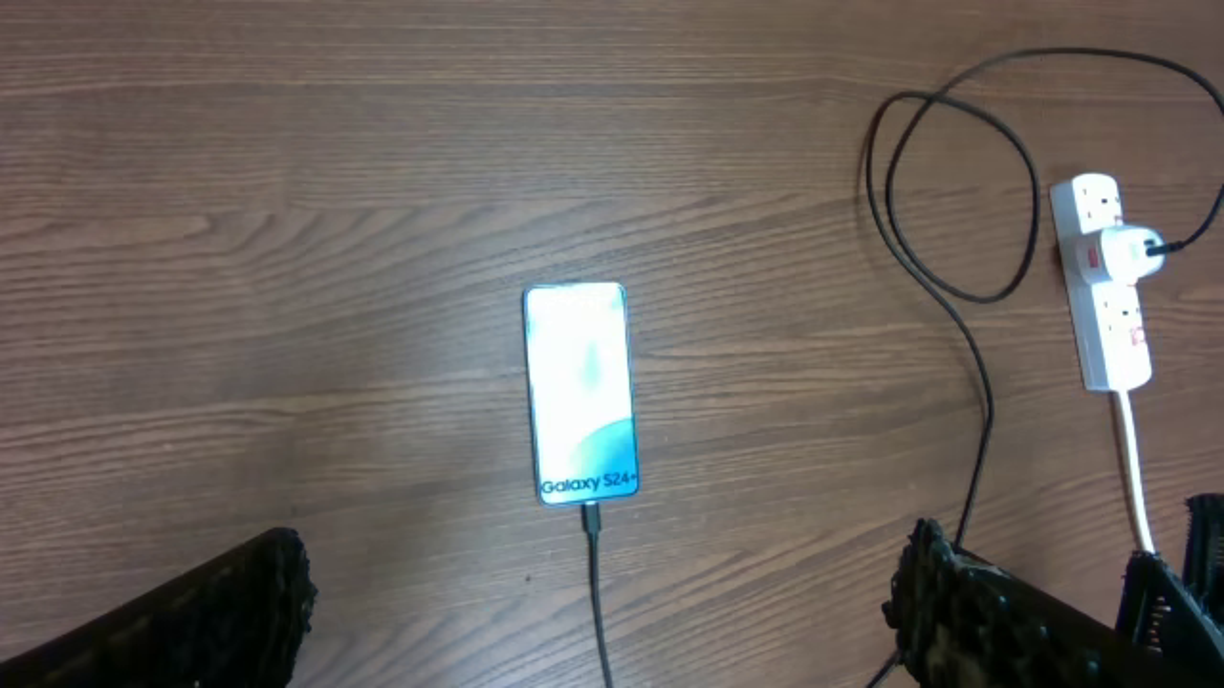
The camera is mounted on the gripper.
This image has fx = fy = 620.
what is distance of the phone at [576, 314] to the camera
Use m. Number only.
0.456

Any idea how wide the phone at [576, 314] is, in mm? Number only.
73

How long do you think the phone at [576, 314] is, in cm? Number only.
15.9

